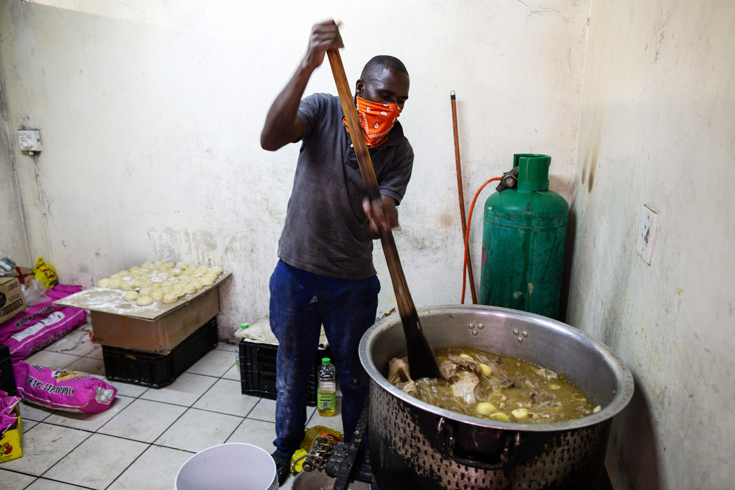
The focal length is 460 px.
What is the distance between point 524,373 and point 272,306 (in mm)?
1088

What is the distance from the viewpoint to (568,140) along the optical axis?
251 centimetres

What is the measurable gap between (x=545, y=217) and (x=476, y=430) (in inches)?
57.0

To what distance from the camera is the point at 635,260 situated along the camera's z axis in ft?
4.46

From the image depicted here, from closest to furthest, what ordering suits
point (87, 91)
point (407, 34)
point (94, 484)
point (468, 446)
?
point (468, 446), point (94, 484), point (407, 34), point (87, 91)

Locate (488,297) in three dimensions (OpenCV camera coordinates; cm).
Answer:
(63, 27, 238)

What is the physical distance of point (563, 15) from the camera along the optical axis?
2.38 m

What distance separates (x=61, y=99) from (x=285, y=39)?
184 centimetres

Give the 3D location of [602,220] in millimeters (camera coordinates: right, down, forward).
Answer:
(932, -96, 1806)

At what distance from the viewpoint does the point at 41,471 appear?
2182mm

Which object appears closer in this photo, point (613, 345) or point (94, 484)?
point (613, 345)

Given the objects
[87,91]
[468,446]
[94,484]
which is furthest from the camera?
[87,91]

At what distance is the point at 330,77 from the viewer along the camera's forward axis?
109 inches

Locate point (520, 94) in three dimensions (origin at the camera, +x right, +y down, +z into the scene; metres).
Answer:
(0.85, -0.83, 2.53)

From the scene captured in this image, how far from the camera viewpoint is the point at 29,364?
2773 mm

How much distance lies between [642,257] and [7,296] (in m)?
3.75

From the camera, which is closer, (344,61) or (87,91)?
(344,61)

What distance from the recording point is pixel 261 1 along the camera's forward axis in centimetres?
277

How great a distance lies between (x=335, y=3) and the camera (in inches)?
105

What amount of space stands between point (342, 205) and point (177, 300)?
160 cm

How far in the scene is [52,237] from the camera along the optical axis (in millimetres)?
3676

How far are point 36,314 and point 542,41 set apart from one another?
384 cm
